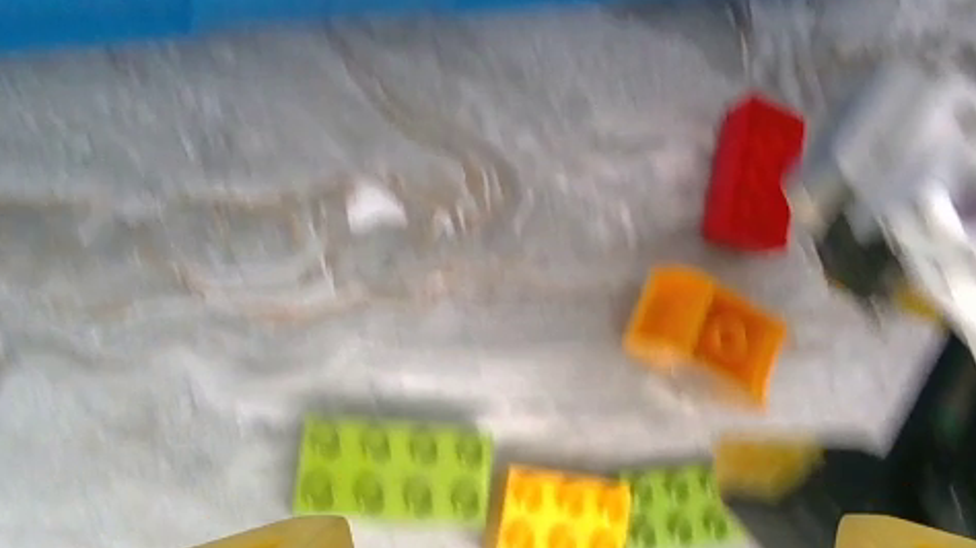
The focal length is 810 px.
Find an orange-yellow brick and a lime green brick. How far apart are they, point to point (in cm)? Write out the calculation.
Orange-yellow brick: at (561, 522), depth ≈ 28.7 cm
Lime green brick: at (388, 470), depth ≈ 26.6 cm
Difference in the image plane ≈ 6.1 cm
Depth difference = 28.7 - 26.6 = 2.1 cm
Straight-line distance = √(difference in the image plane² + depth difference²) = √(6.1² + 2.1²) = 6.5 cm
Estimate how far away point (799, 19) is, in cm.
40.0
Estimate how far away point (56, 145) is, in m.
0.262
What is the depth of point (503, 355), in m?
0.309
